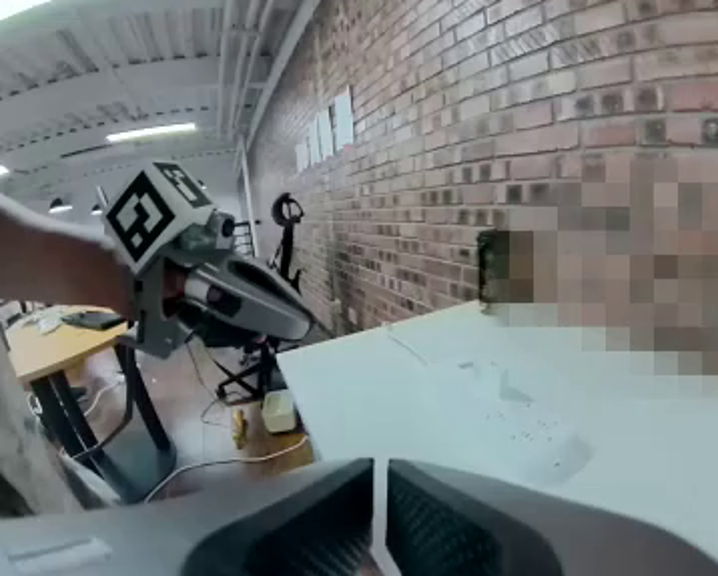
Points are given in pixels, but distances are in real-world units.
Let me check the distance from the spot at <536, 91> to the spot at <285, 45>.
Approx. 103.7 in
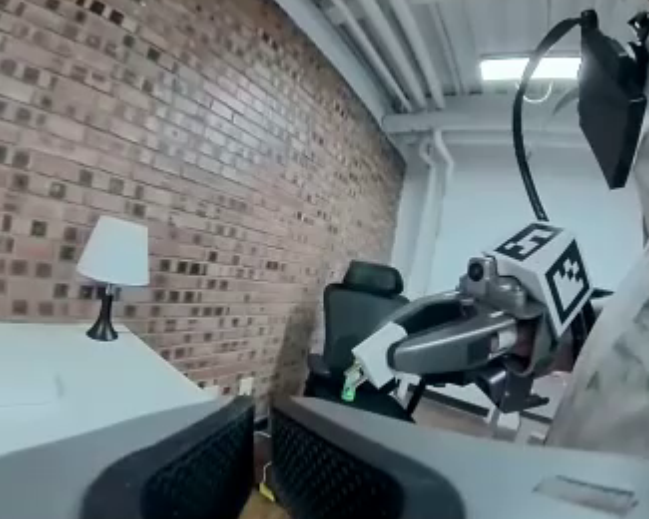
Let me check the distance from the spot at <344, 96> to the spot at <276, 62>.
Approx. 30.9 in
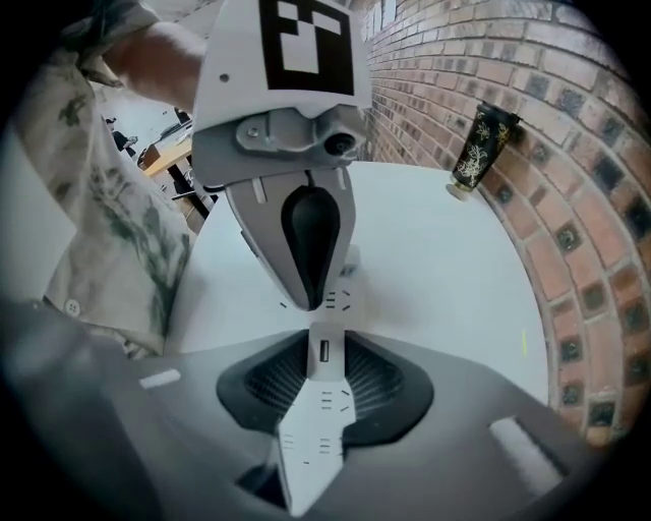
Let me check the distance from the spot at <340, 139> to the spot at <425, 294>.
Approx. 7.1 in
